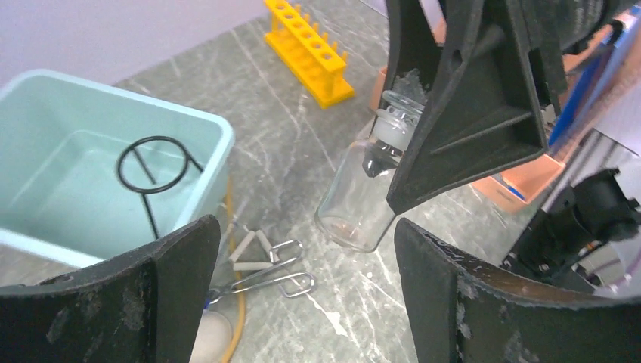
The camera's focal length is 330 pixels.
What distance is the teal tub at (x=219, y=136) from the camera at, in m?
0.423
How far away from the viewer does the yellow rack at (x=310, y=49) sit, in m?
0.575
Is distance camera to the spot at (x=303, y=275) smaller than 0.21 meters? Answer yes or no.
no
How far off is the spot at (x=581, y=104) from whoever took this picture, in m?
0.534
Compute the depth of the bottle at (x=355, y=204) in camera coordinates. (in m)
0.182
Say how far the yellow rack at (x=310, y=49) is from the teal tub at (x=219, y=136). (in m)
0.258
Find which of the spot at (x=301, y=265) and the spot at (x=187, y=26) lies farther from the camera.
spot at (x=187, y=26)
How far does the spot at (x=571, y=179) lie from the point of view of this shot, in m?
0.602
